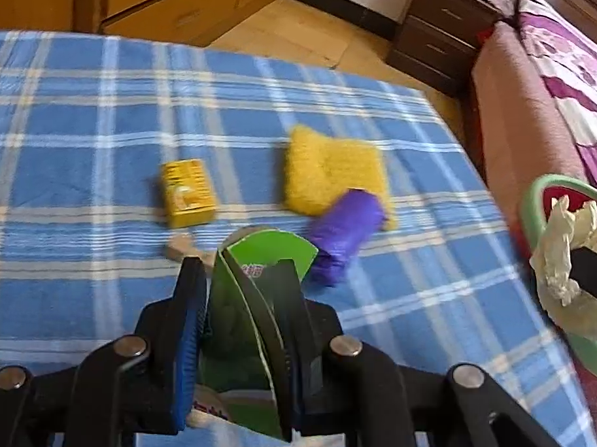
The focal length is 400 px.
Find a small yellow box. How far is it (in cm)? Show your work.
Position in the image: (188, 193)
Edges: (162, 198), (212, 187)
Size in the image = √((212 − 162)² + (198 − 187)²) = 51 px
Actual size ≈ 3.1 cm
Depth = focal length × actual size / size in the image = 400 × 3.1 / 51 = 24.3 cm
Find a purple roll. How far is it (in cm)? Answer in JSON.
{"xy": [344, 242], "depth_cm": 22.4}
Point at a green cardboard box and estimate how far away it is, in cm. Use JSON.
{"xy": [249, 323], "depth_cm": 9.3}
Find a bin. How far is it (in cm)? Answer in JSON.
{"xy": [537, 206], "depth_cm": 30.1}
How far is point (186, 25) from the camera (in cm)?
120.2
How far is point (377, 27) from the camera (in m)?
2.074
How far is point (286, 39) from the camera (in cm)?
176.6
